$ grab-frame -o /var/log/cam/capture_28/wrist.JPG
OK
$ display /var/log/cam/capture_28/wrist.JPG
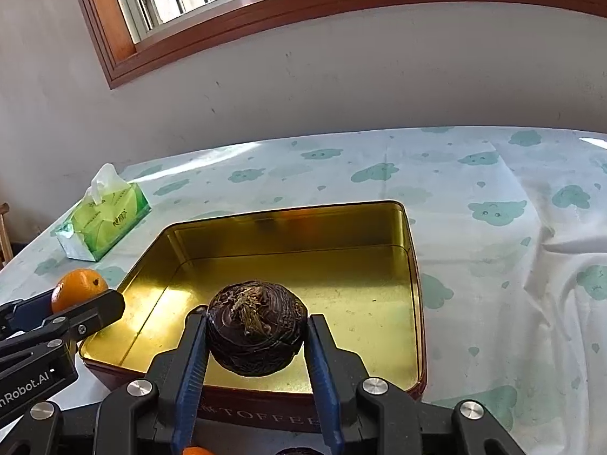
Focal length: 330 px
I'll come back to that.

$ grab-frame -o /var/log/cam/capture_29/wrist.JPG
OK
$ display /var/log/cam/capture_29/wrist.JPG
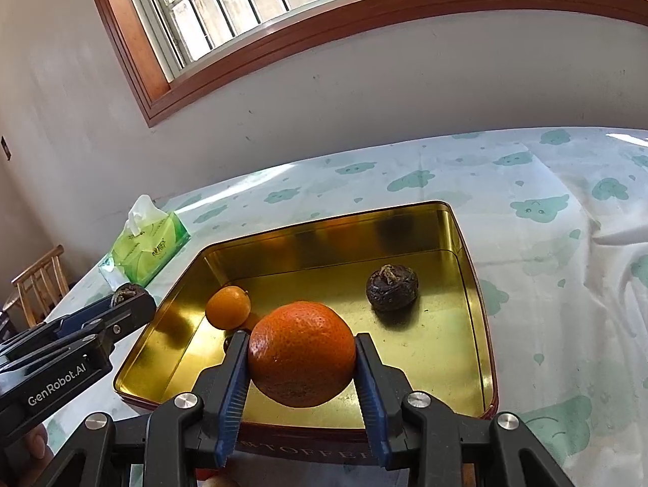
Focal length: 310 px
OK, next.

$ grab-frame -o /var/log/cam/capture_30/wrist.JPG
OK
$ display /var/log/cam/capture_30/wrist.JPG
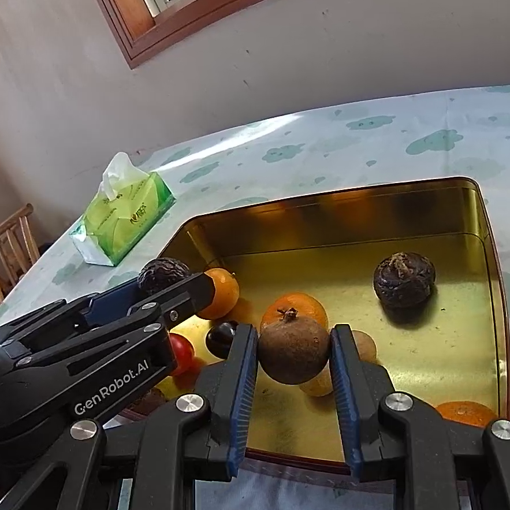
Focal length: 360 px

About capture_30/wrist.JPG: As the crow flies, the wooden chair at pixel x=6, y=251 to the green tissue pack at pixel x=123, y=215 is 44 in.
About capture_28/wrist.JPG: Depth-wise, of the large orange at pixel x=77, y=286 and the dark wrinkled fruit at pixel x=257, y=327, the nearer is the dark wrinkled fruit.
